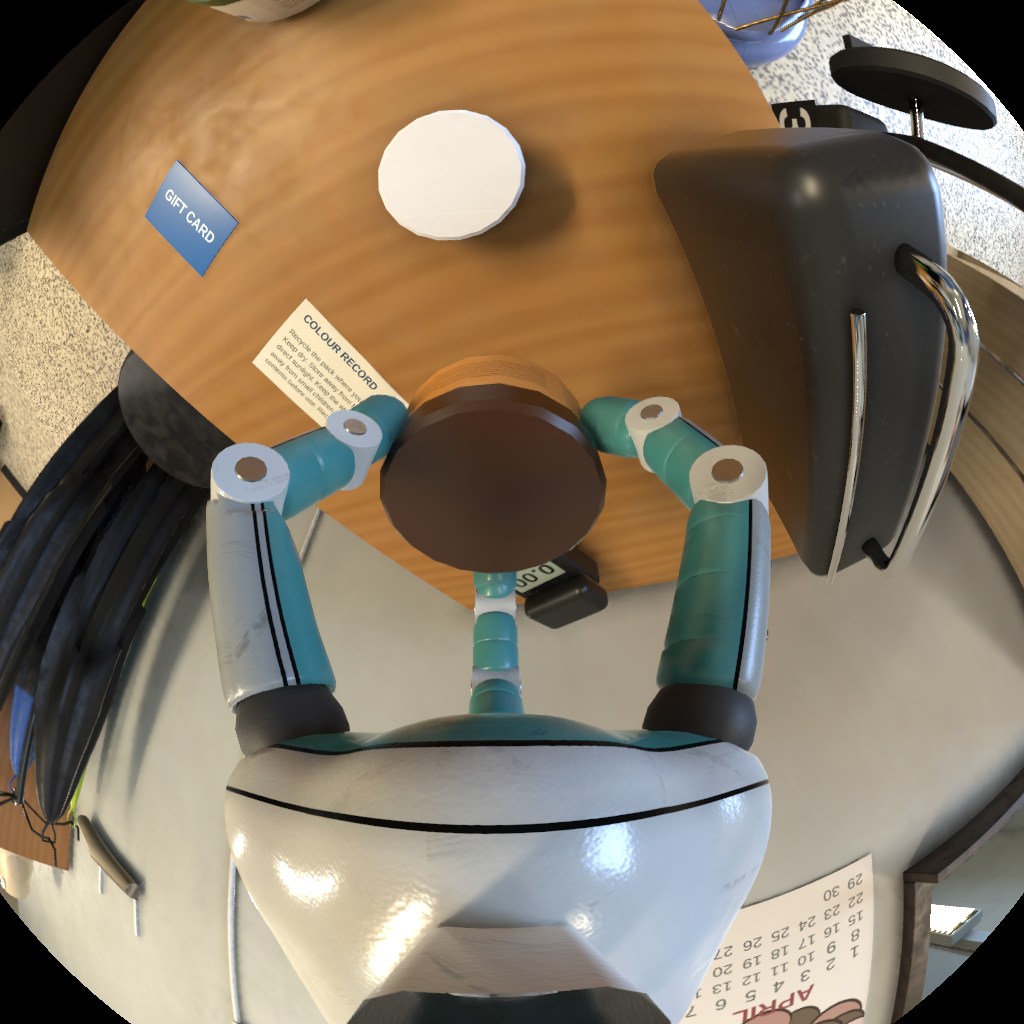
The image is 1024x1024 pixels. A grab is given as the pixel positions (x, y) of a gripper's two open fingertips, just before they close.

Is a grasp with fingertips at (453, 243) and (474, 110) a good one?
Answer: Yes

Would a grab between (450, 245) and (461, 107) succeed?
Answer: Yes

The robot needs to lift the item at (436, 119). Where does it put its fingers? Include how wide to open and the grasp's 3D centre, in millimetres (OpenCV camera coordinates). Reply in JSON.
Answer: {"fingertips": [[431, 244], [485, 109]], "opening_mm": 90, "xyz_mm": [-31, -186, 154]}

